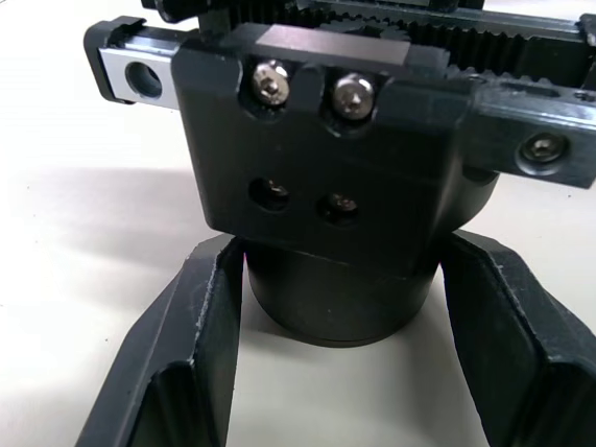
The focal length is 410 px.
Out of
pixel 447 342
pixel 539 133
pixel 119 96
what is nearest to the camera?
pixel 539 133

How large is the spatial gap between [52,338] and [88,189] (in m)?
0.049

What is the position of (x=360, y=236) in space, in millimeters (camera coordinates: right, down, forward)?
(9, 2, 57)

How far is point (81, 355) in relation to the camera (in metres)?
0.089

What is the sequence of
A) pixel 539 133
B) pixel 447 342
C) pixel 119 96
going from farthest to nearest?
pixel 447 342 > pixel 119 96 > pixel 539 133

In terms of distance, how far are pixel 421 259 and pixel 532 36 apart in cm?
4.0

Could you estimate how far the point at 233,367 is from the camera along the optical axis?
8.1cm

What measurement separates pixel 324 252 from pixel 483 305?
3.1cm

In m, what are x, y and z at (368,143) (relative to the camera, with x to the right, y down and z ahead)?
(0.009, -0.010, 0.052)

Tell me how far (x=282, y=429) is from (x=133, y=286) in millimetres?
49

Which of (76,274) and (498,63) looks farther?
(76,274)

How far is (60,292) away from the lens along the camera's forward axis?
0.100m

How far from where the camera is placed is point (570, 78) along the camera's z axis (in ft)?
0.207

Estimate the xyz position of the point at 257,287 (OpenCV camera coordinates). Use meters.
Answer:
(-0.009, 0.014, 0.091)

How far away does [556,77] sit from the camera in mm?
64

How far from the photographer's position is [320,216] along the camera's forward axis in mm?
57

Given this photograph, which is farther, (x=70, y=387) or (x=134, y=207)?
(x=134, y=207)

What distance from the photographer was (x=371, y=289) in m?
0.074

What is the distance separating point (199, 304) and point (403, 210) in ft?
0.111

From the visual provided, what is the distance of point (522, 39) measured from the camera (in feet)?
0.204

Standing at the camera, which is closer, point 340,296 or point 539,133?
point 539,133

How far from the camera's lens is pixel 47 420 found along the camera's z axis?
0.262ft
